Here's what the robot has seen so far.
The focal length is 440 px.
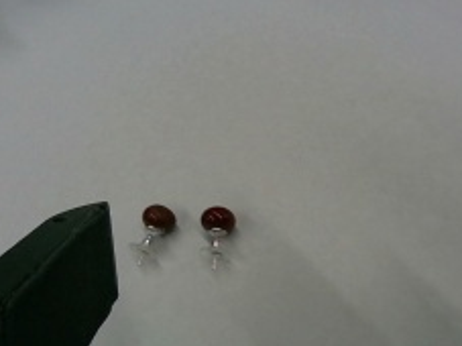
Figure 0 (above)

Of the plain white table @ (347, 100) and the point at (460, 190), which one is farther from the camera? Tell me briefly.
My answer is the plain white table @ (347, 100).
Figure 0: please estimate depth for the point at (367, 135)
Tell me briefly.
16.0 cm from the camera.
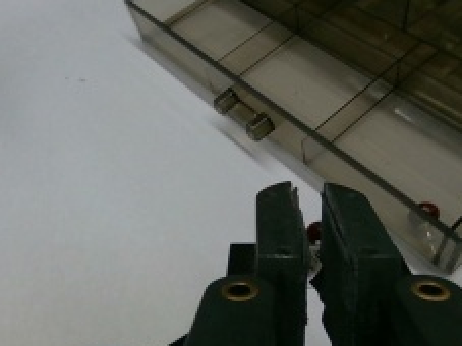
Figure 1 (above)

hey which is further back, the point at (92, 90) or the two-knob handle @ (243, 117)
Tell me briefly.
Farther: the point at (92, 90)
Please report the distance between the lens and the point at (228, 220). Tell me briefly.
About 20.0 cm.
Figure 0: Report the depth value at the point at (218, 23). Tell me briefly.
22.0 cm or so.
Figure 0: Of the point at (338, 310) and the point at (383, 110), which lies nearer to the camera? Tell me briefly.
The closer one is the point at (338, 310).
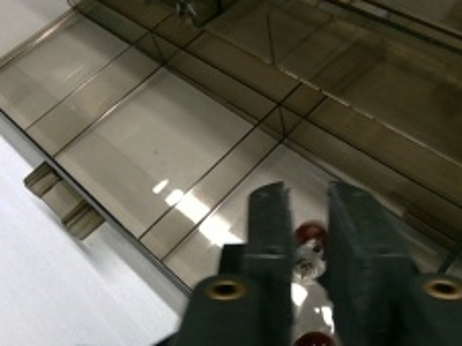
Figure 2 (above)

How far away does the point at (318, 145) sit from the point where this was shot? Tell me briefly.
Close to 15.2 cm.
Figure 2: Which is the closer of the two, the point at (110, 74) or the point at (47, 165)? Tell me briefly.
The point at (47, 165).
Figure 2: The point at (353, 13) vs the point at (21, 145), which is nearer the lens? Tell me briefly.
It's the point at (353, 13).
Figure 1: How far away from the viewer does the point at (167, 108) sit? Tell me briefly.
Its depth is about 25.1 cm.
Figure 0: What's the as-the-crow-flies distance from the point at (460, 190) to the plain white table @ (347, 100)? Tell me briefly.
My estimate is 5.6 cm.
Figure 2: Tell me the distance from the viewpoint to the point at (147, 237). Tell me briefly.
It's roughly 15.6 cm from the lens.
